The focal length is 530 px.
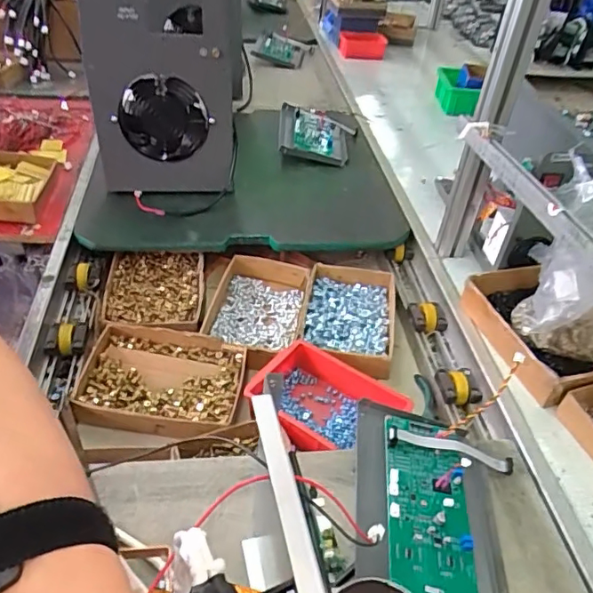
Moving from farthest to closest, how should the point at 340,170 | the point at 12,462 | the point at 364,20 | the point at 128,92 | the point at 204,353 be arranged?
the point at 364,20 → the point at 340,170 → the point at 128,92 → the point at 204,353 → the point at 12,462

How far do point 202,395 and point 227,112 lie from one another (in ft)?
1.65

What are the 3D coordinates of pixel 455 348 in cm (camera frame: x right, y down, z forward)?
(25.3, 8.3, 84.8)

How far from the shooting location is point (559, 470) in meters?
0.63

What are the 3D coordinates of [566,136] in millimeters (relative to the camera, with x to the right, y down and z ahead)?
(443, -261, 889)

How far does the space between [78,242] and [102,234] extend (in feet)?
0.14

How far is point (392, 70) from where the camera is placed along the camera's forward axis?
5.577ft

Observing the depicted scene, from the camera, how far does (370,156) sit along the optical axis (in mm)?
1227

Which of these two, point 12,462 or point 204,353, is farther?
point 204,353

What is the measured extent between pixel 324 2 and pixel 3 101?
1012 mm

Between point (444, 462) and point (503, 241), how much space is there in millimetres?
418

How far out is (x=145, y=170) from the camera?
992 mm

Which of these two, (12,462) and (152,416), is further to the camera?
(152,416)

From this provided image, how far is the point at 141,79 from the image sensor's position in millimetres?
899

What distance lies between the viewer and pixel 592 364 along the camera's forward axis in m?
0.73

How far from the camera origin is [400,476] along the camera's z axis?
0.57 meters

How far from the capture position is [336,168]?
3.819ft

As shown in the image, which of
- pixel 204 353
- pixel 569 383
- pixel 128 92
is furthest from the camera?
pixel 128 92

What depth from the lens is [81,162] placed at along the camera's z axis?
3.745 feet

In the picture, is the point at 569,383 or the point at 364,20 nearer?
the point at 569,383

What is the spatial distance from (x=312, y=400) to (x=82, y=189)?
24.65 inches

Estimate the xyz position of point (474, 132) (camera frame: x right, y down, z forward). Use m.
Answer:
(0.268, -0.246, 0.819)

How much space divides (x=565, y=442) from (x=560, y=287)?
195 mm
